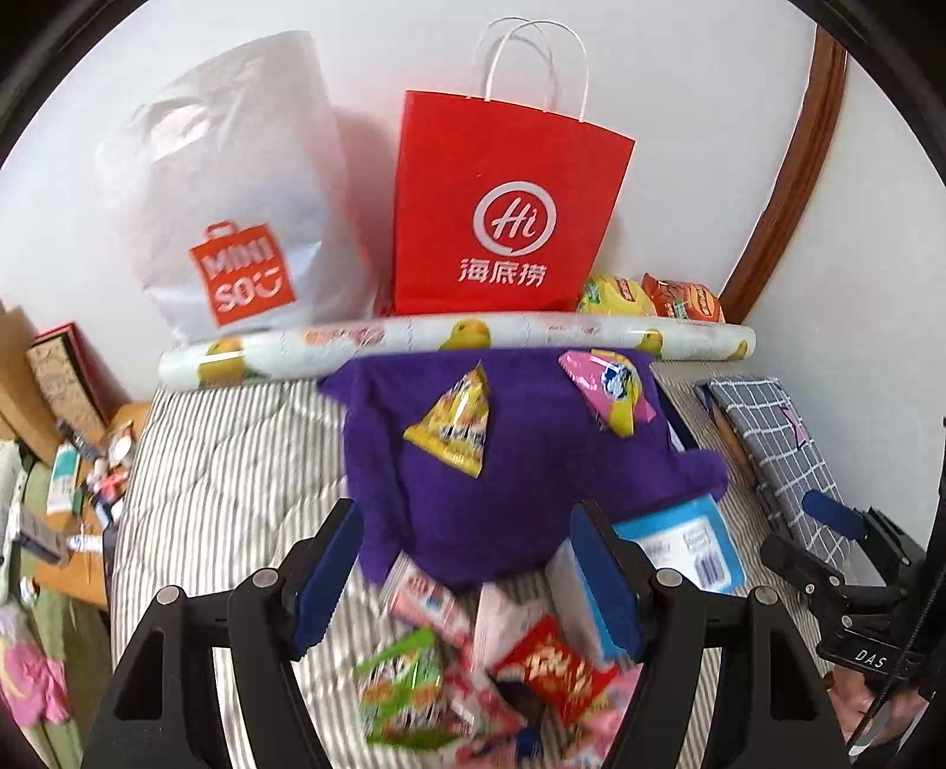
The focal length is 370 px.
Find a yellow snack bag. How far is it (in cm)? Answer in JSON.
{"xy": [451, 430], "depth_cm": 30.2}
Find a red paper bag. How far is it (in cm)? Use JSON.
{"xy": [504, 193], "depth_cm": 29.9}
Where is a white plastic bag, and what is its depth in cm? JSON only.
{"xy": [224, 183], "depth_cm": 19.1}
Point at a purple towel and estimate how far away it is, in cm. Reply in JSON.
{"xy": [467, 530], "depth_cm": 27.5}
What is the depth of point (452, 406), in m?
0.304
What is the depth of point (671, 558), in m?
0.221
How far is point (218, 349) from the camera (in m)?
0.291
